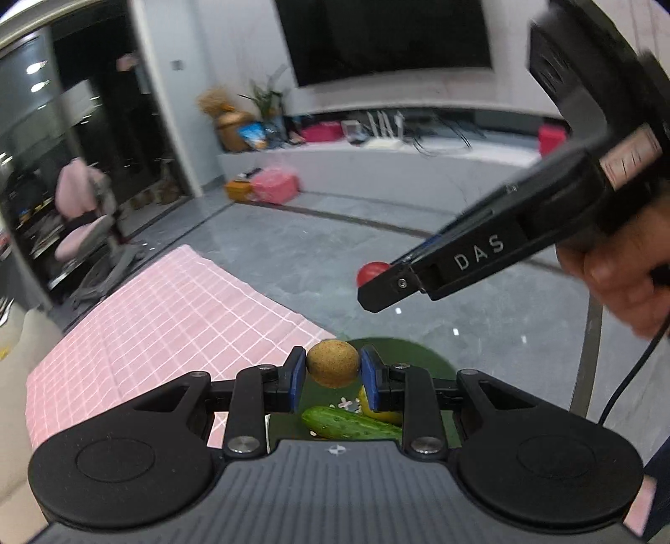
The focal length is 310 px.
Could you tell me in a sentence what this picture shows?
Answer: A black gripper holds a round brown item above a green dish of produce in a living room, while a hand holds another black gripper at the right.
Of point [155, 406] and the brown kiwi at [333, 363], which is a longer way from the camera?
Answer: the brown kiwi at [333, 363]
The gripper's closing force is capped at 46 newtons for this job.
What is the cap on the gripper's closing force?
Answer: The closing force is capped at 46 newtons.
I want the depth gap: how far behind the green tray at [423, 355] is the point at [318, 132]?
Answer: 58.7 inches
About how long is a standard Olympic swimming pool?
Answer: 50 metres
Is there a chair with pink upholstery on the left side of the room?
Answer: Yes, a pink chair stands over on the left.
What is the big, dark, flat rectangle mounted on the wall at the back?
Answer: A television
